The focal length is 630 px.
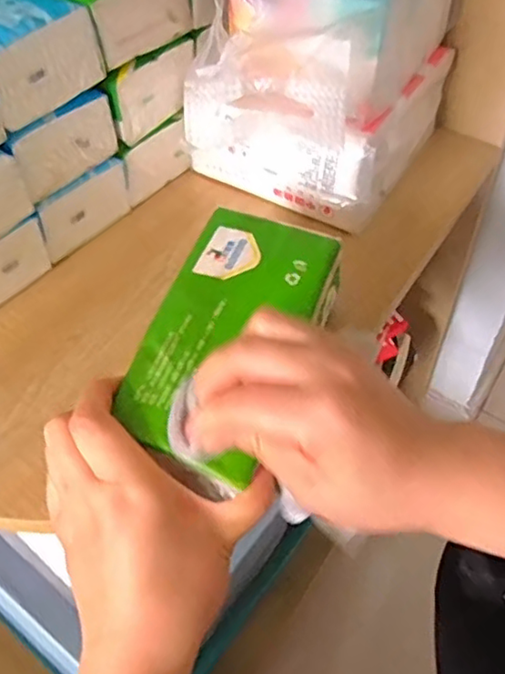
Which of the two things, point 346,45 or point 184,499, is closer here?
point 184,499

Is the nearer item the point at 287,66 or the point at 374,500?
the point at 374,500

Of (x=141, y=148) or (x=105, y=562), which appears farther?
(x=141, y=148)

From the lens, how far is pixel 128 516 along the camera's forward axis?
30.4 cm

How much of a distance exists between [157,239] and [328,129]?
0.534 feet

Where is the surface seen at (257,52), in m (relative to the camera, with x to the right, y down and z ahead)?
(0.004, -0.193, 0.408)

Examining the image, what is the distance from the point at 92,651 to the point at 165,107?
14.45 inches

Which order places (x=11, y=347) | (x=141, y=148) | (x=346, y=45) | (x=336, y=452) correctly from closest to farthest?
(x=336, y=452)
(x=346, y=45)
(x=11, y=347)
(x=141, y=148)

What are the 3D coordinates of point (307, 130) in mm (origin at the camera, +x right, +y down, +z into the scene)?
(38, -145, 425)

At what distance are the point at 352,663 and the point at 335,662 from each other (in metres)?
0.024

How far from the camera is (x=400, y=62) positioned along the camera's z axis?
0.446m

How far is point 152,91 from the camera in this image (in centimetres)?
46.2

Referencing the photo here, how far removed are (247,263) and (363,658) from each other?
712 millimetres

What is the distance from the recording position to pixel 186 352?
1.149 ft

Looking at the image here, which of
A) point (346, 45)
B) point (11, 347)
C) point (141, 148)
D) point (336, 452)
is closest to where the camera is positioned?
point (336, 452)

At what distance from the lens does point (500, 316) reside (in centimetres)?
75.1

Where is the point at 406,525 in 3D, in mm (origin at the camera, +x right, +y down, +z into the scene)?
(70, 84, 293)

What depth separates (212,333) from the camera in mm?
357

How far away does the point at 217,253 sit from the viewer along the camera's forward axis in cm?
39.4

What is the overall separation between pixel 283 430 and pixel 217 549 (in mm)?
78

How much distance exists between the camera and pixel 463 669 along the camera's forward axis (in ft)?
1.581

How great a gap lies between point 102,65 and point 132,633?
1.112 feet

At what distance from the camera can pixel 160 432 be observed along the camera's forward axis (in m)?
0.326
